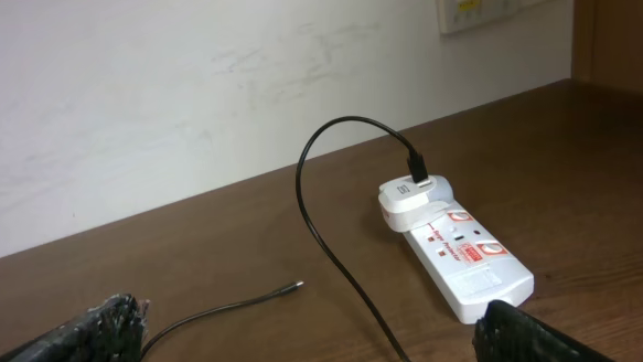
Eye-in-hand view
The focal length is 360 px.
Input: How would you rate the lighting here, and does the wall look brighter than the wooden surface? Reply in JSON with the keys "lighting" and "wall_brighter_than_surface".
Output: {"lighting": "dim", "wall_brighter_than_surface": true}
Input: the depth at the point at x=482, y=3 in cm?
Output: About 57.2 cm from the camera.
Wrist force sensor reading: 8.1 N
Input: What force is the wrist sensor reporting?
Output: 8.1 N
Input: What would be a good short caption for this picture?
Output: Power strip and cables on a table
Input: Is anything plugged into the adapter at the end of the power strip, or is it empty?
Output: A black cable is plugged into the adapter.
